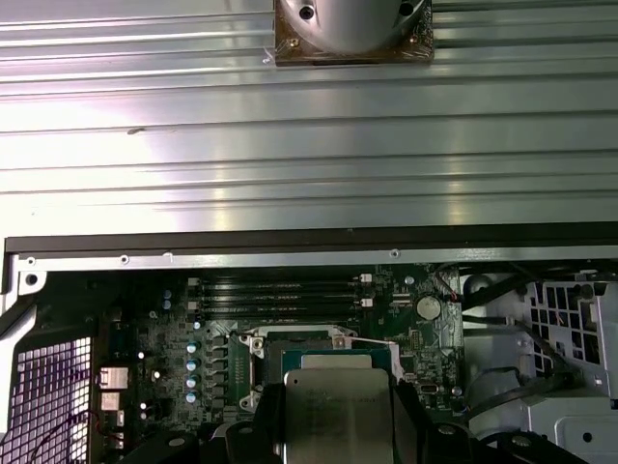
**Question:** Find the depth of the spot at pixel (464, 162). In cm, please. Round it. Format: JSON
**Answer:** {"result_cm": 37}

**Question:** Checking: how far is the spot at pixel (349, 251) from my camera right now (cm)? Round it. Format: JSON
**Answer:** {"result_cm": 19}

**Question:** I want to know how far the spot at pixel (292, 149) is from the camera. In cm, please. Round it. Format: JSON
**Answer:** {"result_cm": 38}

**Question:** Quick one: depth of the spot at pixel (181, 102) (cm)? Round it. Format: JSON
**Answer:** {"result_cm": 39}

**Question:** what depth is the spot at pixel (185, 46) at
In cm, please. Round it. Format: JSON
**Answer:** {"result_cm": 40}

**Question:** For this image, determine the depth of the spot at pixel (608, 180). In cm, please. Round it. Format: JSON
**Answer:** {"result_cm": 37}

